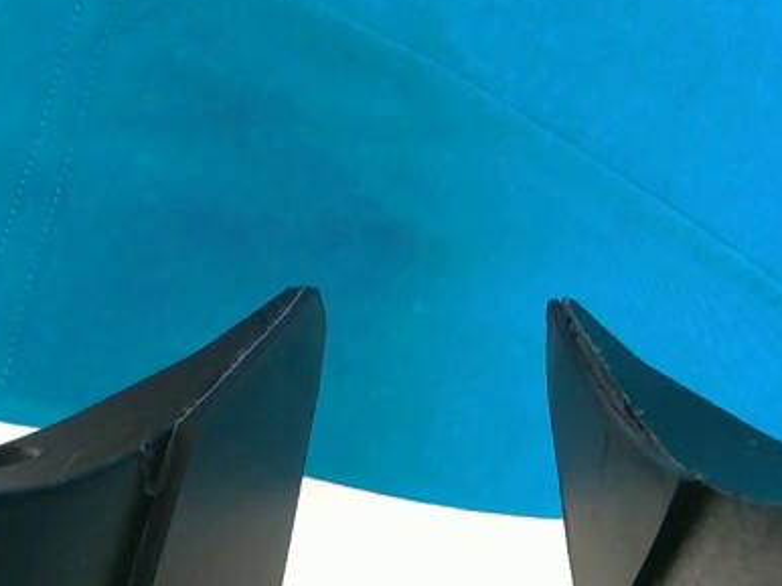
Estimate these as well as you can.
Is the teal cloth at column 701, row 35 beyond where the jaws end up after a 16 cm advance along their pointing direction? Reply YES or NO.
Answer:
NO
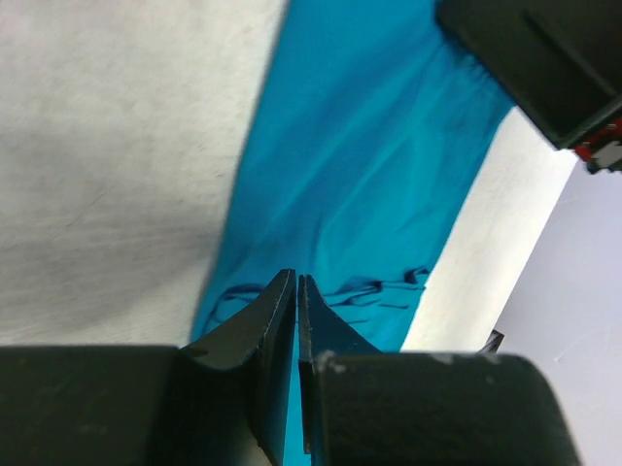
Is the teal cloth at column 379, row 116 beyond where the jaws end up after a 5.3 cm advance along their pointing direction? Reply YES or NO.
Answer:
YES
